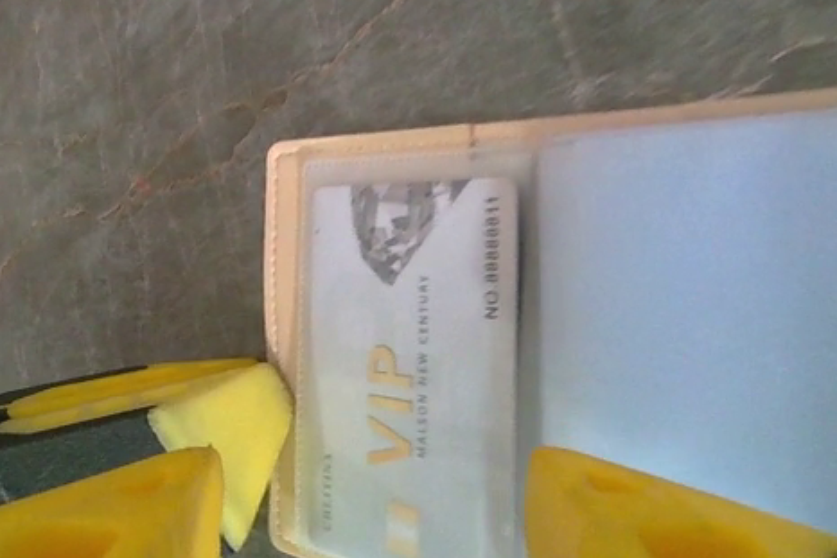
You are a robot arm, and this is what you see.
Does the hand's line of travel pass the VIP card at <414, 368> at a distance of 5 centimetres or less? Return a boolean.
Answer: true
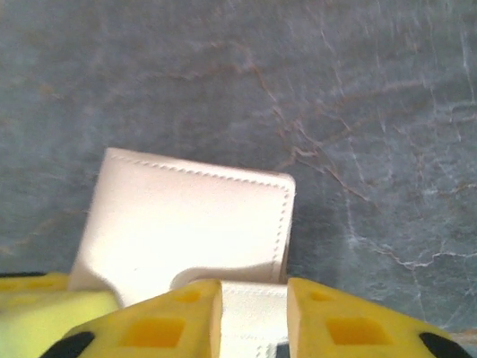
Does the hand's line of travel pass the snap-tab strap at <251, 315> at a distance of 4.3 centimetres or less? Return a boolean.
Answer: true
